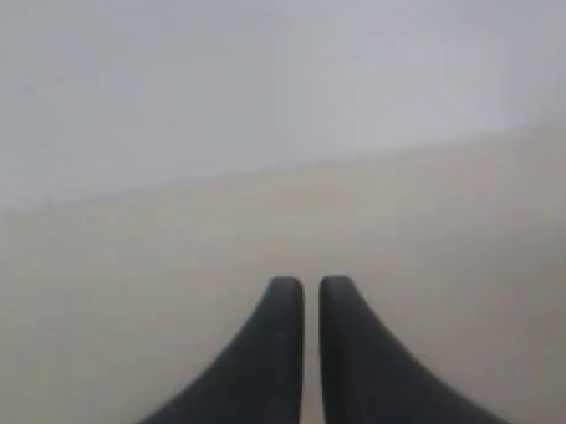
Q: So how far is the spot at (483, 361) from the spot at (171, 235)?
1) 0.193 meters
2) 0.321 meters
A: 2) 0.321 meters
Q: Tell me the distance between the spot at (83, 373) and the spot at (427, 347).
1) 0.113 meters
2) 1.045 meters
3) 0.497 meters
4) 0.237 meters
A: 4) 0.237 meters
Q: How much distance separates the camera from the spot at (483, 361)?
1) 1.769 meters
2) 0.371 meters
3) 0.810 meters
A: 2) 0.371 meters
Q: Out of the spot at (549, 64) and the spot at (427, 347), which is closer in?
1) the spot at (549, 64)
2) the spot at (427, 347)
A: 2) the spot at (427, 347)
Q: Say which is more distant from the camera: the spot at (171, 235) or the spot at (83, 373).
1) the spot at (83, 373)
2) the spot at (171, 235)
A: 2) the spot at (171, 235)
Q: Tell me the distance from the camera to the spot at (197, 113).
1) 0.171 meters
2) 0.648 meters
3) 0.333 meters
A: 2) 0.648 meters
